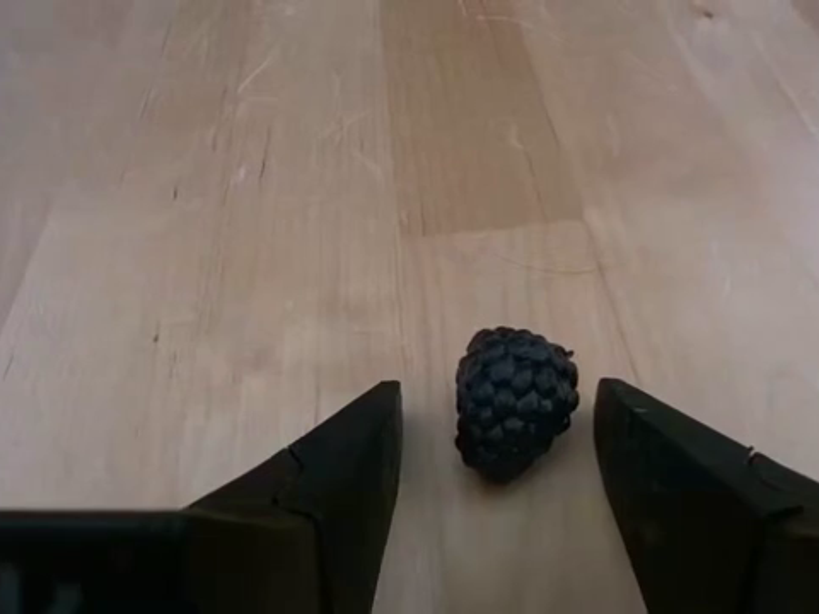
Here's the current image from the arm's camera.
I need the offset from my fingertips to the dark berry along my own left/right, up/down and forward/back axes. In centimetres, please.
right 0.3, up 0.9 and back 1.4
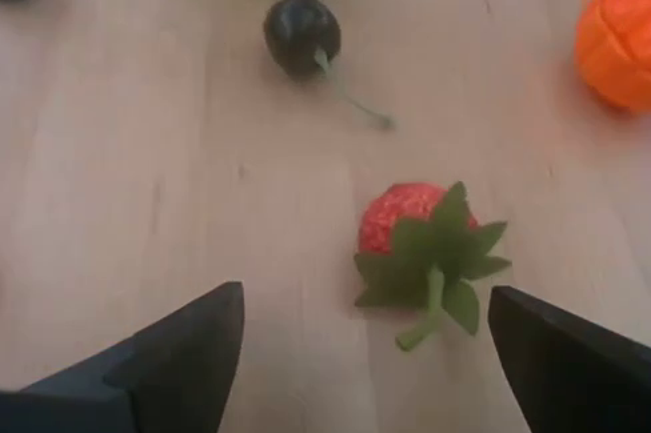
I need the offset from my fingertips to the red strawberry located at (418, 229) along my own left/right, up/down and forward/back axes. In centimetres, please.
right 0.9, up 2.3 and back 0.4
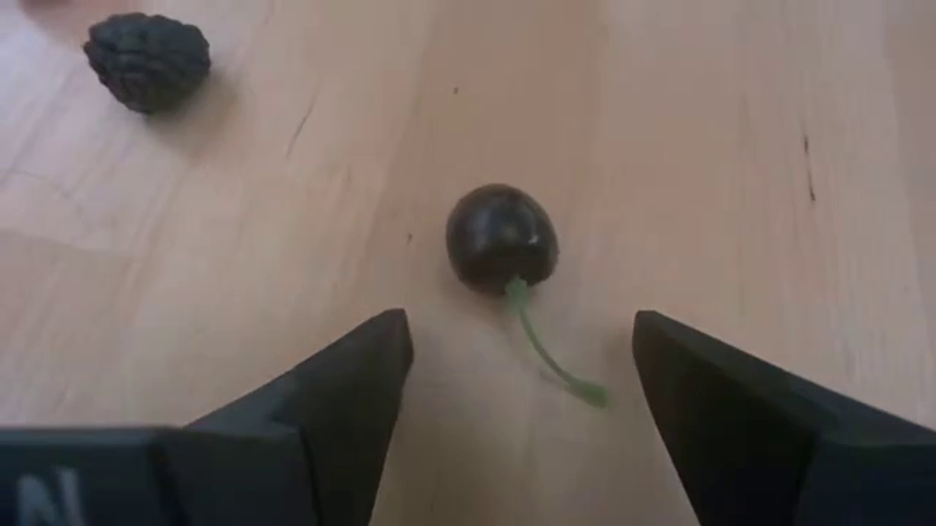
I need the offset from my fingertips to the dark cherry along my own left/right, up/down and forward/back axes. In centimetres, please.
left 0.3, up 2.5 and back 0.2
